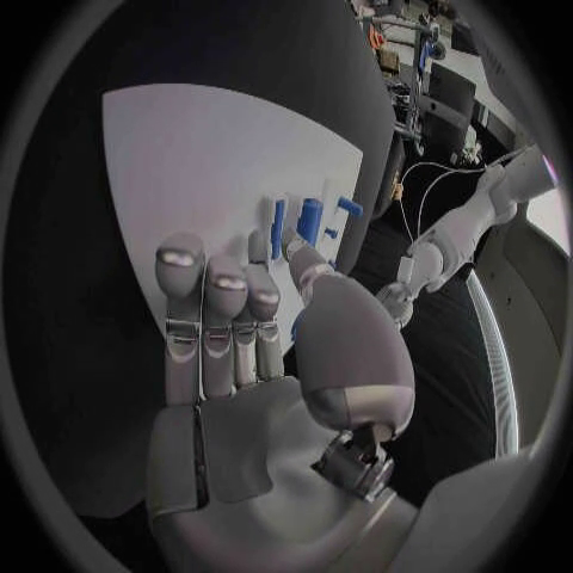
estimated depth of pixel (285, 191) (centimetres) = 15.5
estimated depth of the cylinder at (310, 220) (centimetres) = 16.0
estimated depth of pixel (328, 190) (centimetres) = 21.9
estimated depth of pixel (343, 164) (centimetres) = 22.1
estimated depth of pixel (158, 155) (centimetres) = 6.1
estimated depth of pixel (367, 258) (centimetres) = 156.5
